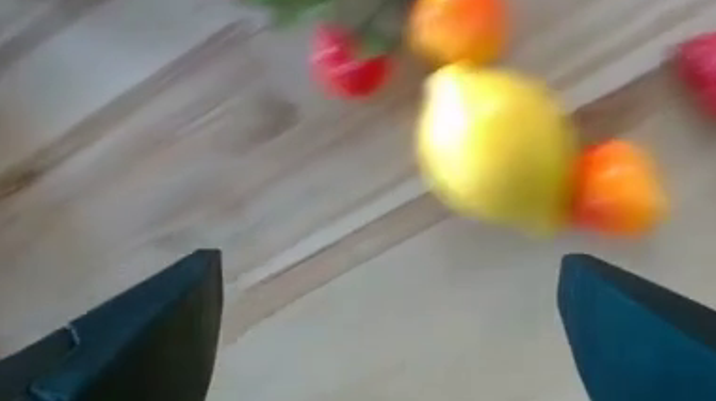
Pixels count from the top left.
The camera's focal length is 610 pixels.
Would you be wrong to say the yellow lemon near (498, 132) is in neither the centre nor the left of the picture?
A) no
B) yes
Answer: A
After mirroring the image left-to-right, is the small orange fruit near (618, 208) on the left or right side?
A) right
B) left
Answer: B
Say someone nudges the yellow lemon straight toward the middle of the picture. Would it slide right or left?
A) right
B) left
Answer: B
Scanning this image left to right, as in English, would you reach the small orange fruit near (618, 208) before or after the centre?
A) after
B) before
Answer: A
